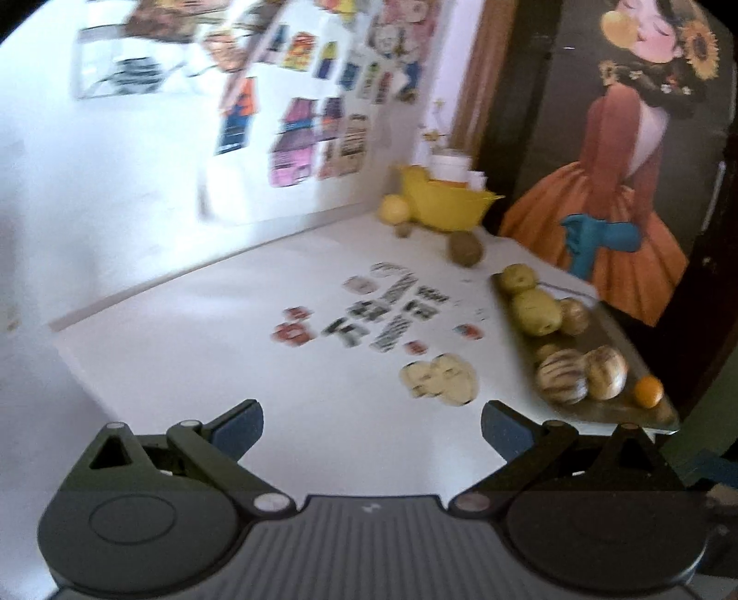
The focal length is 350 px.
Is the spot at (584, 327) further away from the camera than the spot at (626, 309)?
Nope.
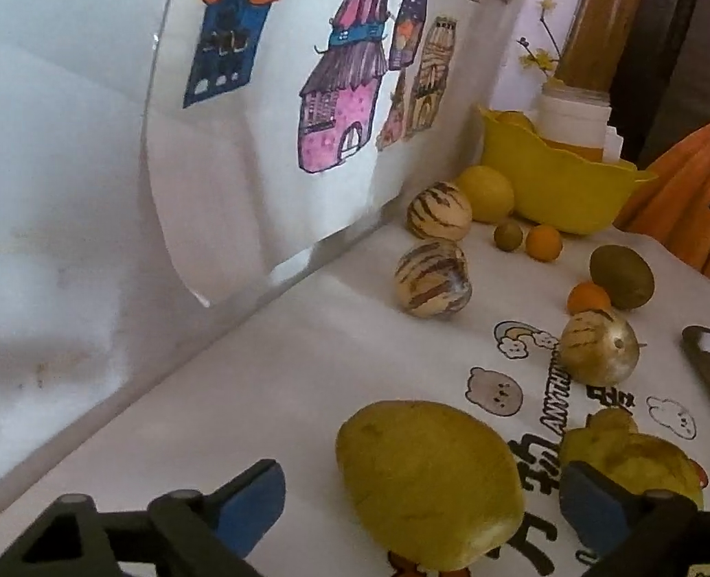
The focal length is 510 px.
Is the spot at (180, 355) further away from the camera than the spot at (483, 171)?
Nope.
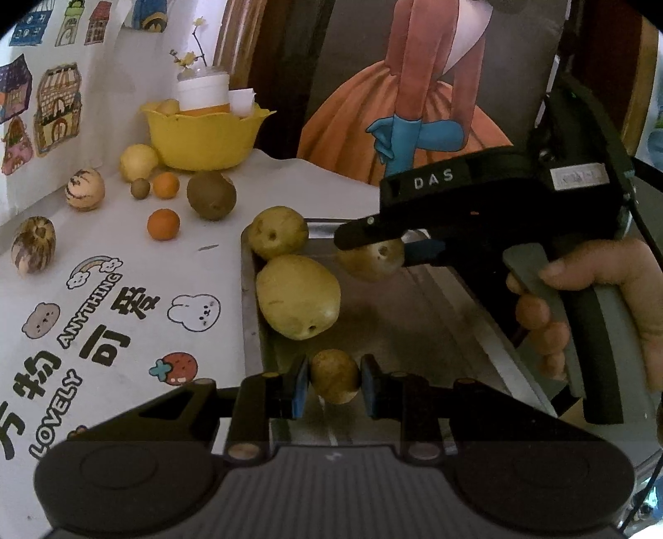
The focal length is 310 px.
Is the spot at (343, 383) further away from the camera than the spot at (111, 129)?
Nope.
